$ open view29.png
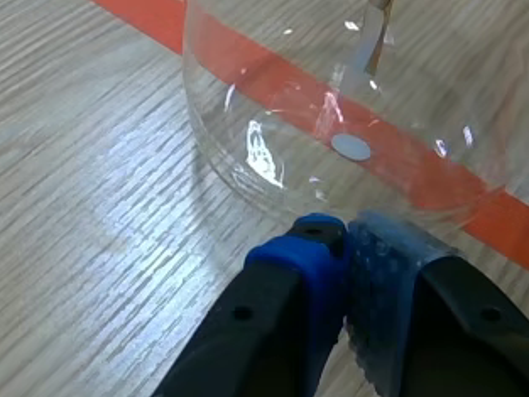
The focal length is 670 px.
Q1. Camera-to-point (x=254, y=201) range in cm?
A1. 17.9 cm

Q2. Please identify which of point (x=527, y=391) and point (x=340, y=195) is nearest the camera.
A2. point (x=527, y=391)

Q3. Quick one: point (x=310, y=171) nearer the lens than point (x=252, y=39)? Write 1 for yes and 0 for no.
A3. 1

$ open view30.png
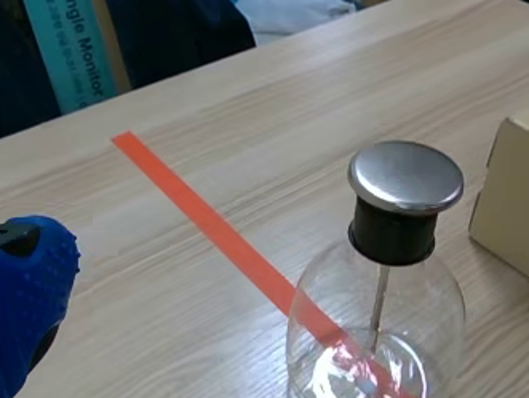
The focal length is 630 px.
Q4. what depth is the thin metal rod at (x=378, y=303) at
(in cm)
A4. 29.2 cm

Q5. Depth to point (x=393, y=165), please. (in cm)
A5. 26.8 cm

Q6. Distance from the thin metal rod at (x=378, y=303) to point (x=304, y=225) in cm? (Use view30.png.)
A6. 18.0 cm

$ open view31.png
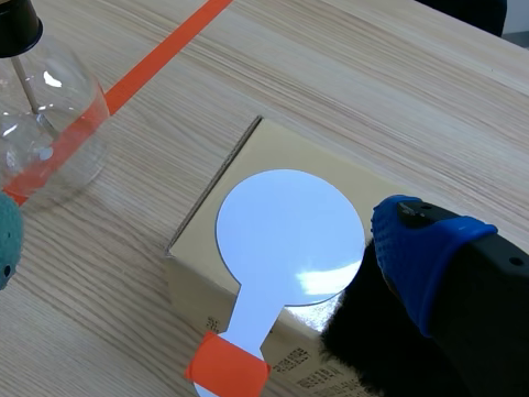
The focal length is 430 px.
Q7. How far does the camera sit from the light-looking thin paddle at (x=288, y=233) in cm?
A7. 20.5 cm

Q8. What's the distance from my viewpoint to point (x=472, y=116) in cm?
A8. 43.4 cm

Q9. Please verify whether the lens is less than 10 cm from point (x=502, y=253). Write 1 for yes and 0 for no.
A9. 1

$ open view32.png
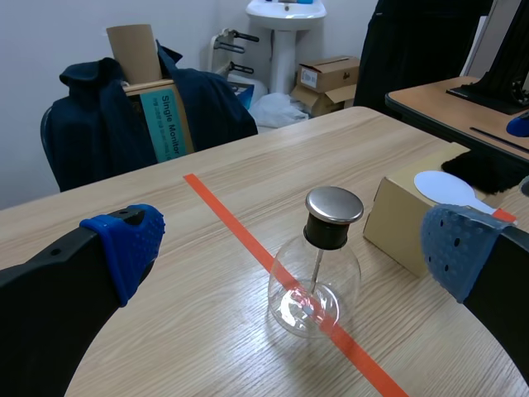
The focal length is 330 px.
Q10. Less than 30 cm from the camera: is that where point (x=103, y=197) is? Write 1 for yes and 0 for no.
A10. 0

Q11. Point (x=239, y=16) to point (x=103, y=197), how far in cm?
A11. 227.2 cm

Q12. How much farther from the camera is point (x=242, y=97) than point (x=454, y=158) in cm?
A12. 185.5 cm

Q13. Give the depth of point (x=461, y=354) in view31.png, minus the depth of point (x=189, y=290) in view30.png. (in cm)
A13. -33.5 cm

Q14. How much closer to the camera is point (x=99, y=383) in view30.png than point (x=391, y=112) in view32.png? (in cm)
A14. 57.5 cm

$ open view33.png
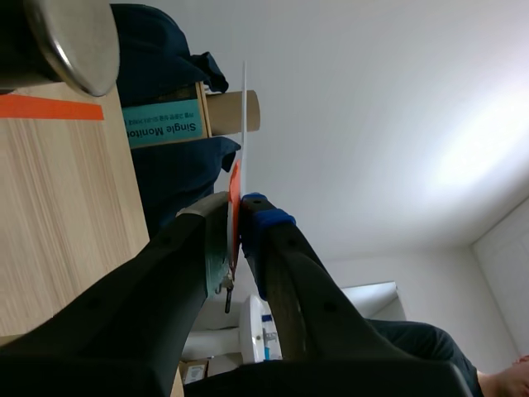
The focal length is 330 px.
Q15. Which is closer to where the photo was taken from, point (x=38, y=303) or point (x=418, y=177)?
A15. point (x=38, y=303)

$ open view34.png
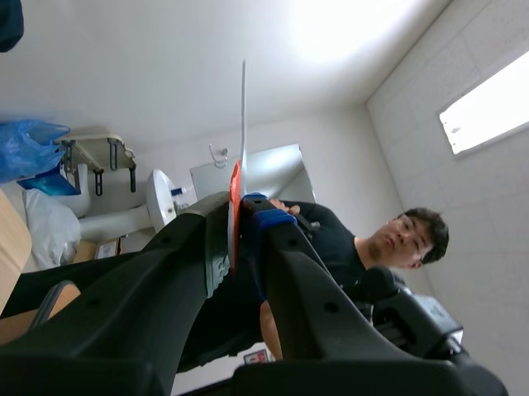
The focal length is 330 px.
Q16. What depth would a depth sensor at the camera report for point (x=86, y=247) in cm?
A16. 202.7 cm

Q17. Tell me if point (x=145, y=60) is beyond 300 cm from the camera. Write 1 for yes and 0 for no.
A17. 0

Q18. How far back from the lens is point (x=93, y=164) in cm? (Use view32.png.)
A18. 59.3 cm

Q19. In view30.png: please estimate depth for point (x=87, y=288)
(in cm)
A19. 42.2 cm

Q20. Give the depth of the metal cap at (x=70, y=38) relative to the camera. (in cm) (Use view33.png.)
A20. 9.7 cm

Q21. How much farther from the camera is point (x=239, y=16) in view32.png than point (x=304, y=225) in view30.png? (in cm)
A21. 186.5 cm

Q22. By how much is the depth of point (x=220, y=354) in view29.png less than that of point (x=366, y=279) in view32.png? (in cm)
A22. 32.1 cm

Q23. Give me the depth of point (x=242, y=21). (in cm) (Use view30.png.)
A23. 79.9 cm

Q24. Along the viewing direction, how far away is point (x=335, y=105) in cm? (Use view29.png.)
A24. 19.3 cm

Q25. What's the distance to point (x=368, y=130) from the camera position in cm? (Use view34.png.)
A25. 269.7 cm

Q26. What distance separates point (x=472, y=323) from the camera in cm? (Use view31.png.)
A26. 8.3 cm

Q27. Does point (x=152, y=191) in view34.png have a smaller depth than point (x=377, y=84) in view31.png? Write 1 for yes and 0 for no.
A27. 0

